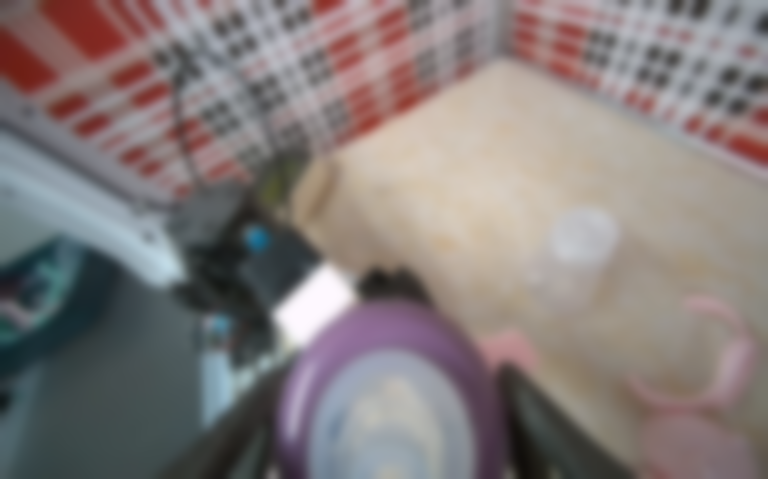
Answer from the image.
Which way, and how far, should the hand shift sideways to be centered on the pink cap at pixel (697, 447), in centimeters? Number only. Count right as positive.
+27

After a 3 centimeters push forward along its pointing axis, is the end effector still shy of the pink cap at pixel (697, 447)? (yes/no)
Yes.

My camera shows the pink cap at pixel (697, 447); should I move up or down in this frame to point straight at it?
down

